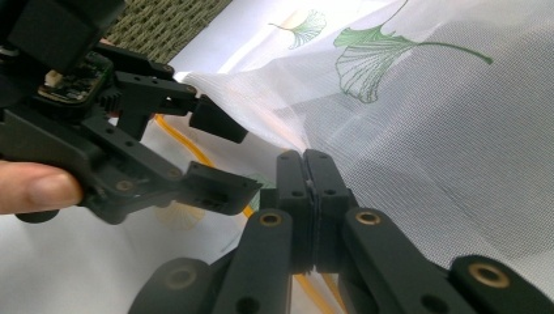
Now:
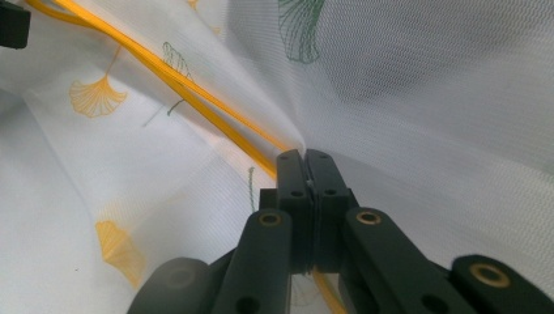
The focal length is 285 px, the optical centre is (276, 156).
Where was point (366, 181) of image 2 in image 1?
out of view
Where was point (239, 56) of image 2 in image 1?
hidden
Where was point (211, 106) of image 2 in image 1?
hidden
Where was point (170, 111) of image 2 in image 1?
hidden
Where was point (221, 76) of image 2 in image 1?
hidden
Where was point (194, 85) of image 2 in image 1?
hidden
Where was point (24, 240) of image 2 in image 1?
out of view
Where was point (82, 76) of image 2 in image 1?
hidden
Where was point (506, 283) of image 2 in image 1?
on the gripper
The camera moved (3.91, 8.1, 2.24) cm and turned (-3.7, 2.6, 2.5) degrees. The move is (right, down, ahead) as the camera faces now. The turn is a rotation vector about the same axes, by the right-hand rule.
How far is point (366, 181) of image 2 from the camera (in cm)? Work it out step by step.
Match in image 1: out of view, so can't triangulate
Depth by eye: about 12.8 cm
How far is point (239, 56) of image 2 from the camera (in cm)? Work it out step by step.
Match in image 1: hidden, so can't triangulate
Depth by eye: about 16.9 cm
